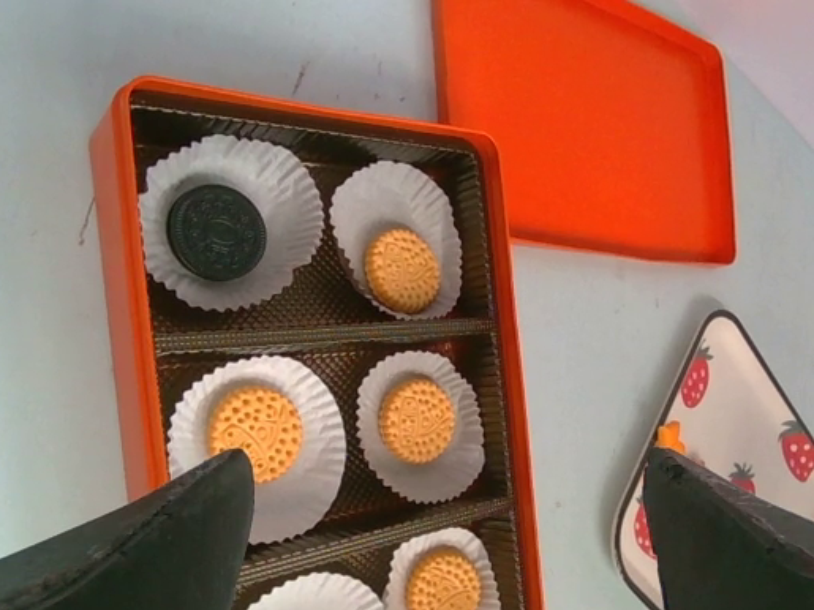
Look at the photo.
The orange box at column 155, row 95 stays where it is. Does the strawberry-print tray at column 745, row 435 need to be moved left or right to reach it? left
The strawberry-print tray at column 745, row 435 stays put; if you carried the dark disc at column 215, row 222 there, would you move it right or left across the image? right
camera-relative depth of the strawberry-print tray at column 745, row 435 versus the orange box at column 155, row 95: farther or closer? farther
